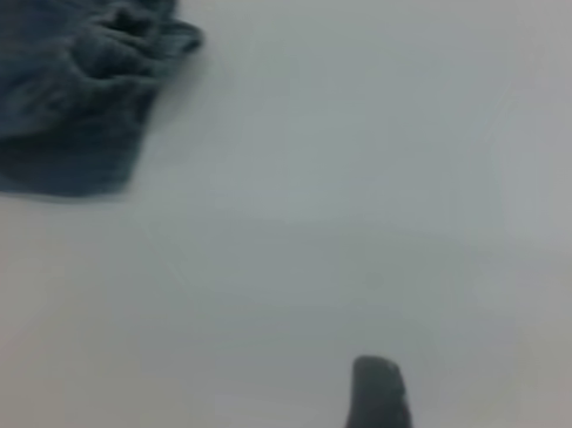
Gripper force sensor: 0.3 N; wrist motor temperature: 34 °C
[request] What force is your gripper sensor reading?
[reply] My gripper force sensor is reading 0.3 N.
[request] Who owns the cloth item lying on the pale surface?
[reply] I can't tell who owns it from the photo.
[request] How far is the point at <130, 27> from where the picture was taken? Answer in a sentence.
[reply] It's roughly 505 mm from the lens.
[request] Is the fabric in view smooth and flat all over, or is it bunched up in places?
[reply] It is bunched up in places, with visible folds and wrinkles.
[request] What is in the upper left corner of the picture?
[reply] It is a piece of dark blue fabric that looks like denim.
